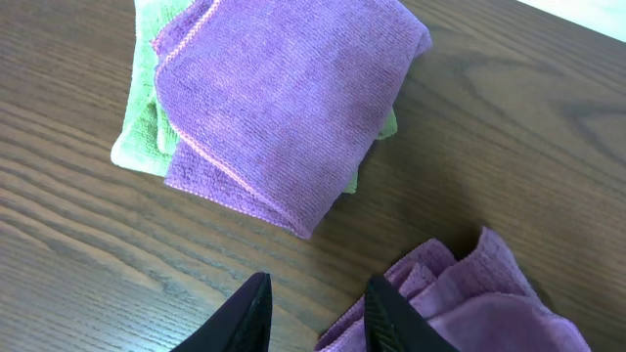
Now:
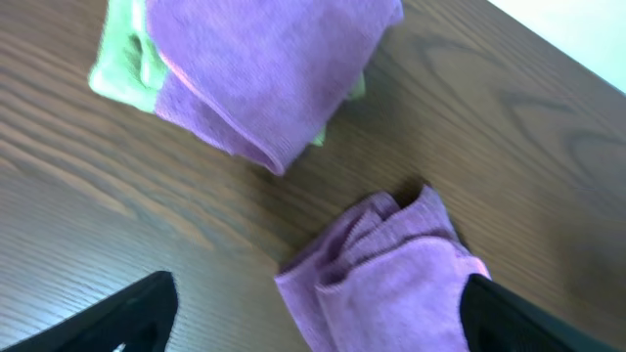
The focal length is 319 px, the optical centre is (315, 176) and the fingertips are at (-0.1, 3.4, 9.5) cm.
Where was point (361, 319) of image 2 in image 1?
out of view
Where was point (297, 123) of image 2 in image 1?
[320, 178]
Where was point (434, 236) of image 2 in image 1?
[503, 292]
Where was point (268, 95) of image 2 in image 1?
[286, 150]
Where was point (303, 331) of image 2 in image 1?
out of view
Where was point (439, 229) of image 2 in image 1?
[508, 282]
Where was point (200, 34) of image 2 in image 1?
[207, 96]
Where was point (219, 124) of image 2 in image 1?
[235, 188]
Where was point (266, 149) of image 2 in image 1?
[286, 212]
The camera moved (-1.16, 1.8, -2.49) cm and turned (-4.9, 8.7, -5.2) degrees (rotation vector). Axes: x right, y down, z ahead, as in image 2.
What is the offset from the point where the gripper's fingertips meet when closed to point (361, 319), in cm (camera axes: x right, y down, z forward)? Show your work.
Match in image 1: out of view, so can't triangulate
Depth ≈ 22.0 cm
Right of the camera = (x - centre x) × depth / focal length = (361 - 315) × 22.0 / 319 = 3.2 cm
Down from the camera = (y - centre y) × depth / focal length = (319 - 176) × 22.0 / 319 = 9.9 cm
Offset = (right, down, depth) - fingertips = (3.2, 9.9, 22.0) - (-0.1, 3.4, 9.5) = (3.3, 6.5, 12.5) cm
Between the fingers? no
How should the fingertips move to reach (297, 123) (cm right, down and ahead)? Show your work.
Match in image 1: (320, 178)
Lens distortion: small
Without the rotation = (320, 178) rotated by (4.9, -8.7, 5.2) degrees = (272, 149)
Disparity in y = 149 - 123 = 26 px
Pixels from centre = 149 - 176 = -27 px
Depth = (focal length × move down - pixels from centre × move ahead) / disparity = (319 × 1.8 - (-27) × (-2.49)) / 26 = (574.2 - 67.23) / 26 = 506.97 / 26 = 19.5 cm
Right of the camera = (x - centre x) × depth / focal length = (297 - 315) × 19.5 / 319 = -1.1 cm
Down from the camera = (y - centre y) × depth / focal length = (123 - 176) × 19.5 / 319 = -3.2 cm
Offset = (right, down, depth) - fingertips = (-1.1, -3.2, 19.5) - (-0.1, 3.4, 9.5) = (-1.0, -6.6, 10.0) cm
Between the fingers? no
